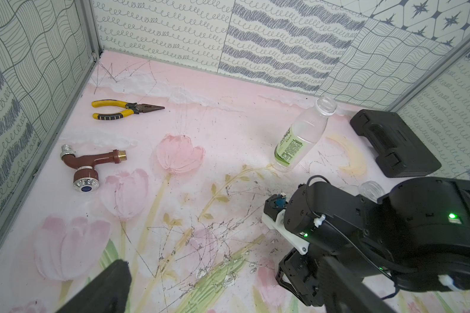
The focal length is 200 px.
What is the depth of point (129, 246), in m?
0.340
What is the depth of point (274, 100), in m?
0.700
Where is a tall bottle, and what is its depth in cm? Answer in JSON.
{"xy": [303, 134], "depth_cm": 42.4}
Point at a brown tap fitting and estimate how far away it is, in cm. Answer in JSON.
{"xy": [86, 176], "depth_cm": 34.9}
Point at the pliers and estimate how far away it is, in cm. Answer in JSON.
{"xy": [135, 108], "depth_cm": 49.5}
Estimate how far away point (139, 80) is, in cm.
57.2
